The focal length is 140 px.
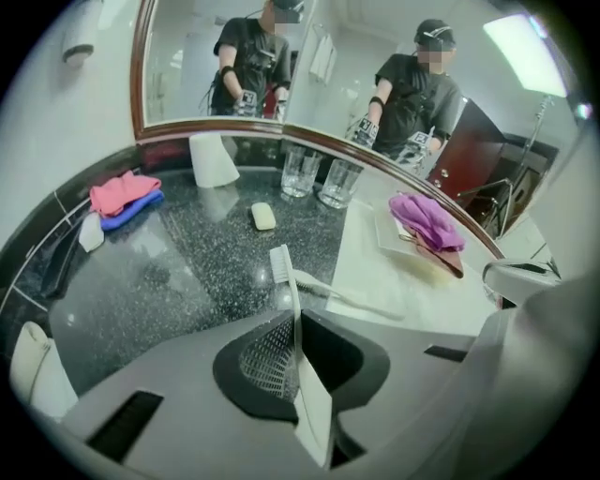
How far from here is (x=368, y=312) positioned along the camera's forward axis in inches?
6.53

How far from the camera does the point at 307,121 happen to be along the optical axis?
1163mm

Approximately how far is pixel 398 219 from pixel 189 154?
51.6cm

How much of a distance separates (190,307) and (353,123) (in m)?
1.865

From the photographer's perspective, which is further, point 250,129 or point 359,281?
point 250,129

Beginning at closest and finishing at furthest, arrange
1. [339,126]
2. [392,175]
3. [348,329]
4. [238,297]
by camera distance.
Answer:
[348,329]
[238,297]
[392,175]
[339,126]

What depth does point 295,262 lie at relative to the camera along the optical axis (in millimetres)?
198

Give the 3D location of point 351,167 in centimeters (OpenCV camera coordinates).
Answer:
(13.0, -16.7, 30.7)

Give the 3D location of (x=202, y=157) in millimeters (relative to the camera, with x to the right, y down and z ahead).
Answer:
(-186, -157, 228)

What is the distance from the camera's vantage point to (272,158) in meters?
0.376

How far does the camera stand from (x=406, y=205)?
241 millimetres

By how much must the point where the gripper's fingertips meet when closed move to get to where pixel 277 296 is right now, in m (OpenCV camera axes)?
(-0.030, 0.018, 0.049)

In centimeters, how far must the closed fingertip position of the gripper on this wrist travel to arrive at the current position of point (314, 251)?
11.5

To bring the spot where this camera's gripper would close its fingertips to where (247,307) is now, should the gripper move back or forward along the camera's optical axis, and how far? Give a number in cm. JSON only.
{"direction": "forward", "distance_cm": 3.1}

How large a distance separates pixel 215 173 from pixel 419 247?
0.422 m

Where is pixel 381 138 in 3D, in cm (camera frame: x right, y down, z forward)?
(51.2, -59.9, 67.8)

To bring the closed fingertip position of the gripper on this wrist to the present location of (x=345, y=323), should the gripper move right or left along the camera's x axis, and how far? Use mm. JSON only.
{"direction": "right", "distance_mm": 23}

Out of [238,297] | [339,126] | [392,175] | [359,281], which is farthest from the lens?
[339,126]

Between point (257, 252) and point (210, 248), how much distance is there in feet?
0.219

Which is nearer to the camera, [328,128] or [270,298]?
[270,298]

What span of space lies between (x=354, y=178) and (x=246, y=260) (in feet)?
0.848

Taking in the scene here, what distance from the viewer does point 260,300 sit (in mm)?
151

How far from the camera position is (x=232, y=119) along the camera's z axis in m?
0.264

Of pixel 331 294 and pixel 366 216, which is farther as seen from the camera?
pixel 366 216

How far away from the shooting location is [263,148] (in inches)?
13.63

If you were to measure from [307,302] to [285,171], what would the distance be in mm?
262

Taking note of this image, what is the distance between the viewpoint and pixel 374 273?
215 mm
